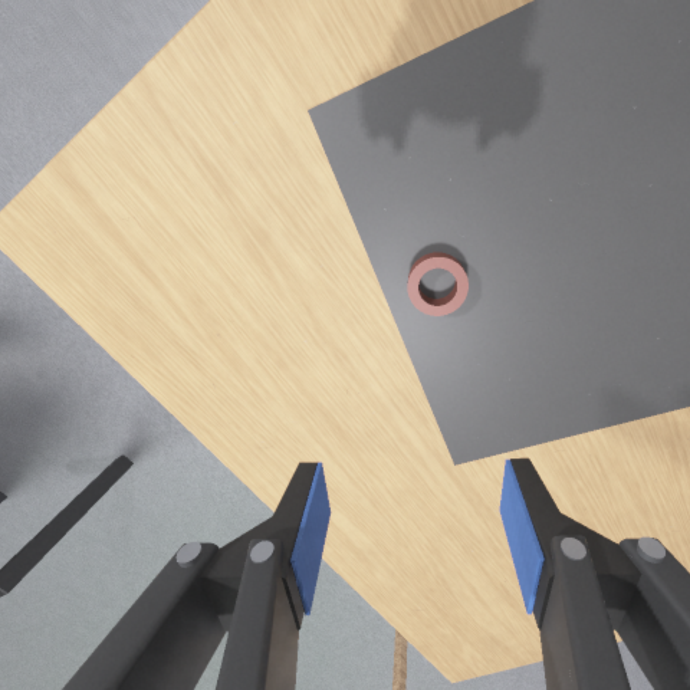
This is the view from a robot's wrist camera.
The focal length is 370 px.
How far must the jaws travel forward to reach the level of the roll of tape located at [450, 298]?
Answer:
22.2 cm.
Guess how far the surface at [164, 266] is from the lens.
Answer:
32.9 cm.
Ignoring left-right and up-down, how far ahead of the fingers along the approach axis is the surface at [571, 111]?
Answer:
23.7 cm.
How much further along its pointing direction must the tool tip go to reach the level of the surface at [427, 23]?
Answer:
24.4 cm.
